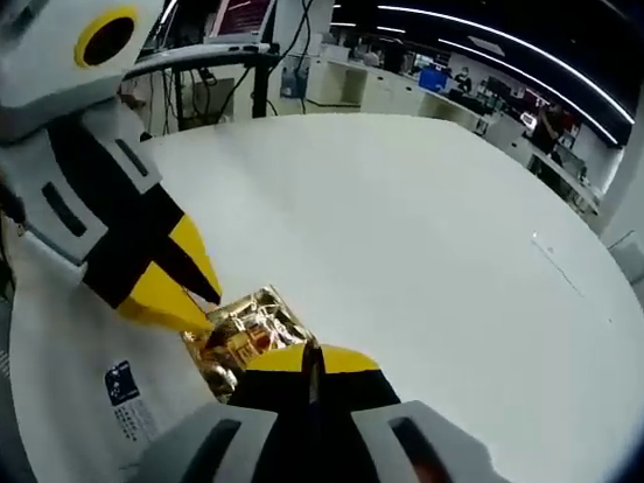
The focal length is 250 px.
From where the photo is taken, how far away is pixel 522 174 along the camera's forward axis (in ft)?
1.762

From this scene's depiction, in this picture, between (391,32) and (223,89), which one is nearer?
(223,89)

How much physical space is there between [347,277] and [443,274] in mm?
86

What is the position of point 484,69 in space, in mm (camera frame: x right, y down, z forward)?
(3320, -3428, 3227)

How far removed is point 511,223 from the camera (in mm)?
287

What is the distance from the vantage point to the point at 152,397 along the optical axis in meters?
0.087

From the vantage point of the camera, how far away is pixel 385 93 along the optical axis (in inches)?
88.82

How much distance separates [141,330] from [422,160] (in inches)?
16.69

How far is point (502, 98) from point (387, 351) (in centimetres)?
549.4

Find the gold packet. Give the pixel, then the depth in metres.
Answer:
[250, 328], 0.133 metres

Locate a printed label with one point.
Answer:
(125, 406)

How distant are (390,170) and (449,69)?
576.8cm

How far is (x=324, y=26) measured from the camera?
9.913ft

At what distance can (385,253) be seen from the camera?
0.195m

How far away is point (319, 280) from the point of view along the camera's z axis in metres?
0.166

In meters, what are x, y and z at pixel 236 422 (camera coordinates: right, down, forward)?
(-0.023, 0.049, 0.051)

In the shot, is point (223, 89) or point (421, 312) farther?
point (223, 89)

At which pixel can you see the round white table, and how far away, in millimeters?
[433,225], 237 millimeters

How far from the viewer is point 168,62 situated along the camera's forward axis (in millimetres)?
234
